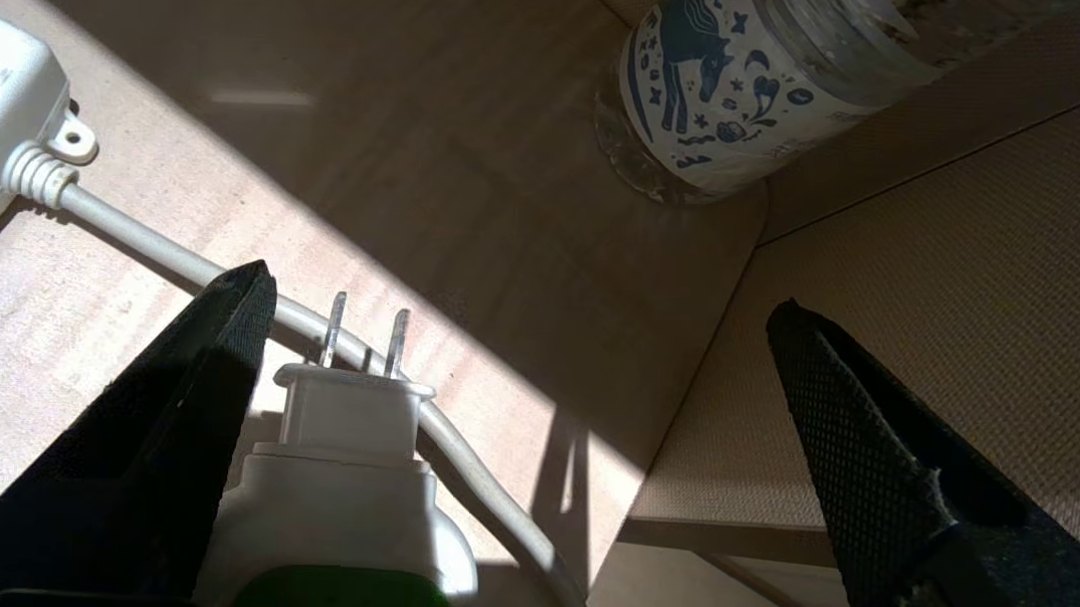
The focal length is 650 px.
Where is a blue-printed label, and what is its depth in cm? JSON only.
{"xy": [725, 106], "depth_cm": 19.5}
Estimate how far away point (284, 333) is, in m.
0.187
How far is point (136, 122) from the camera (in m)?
0.187
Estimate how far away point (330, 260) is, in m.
0.199
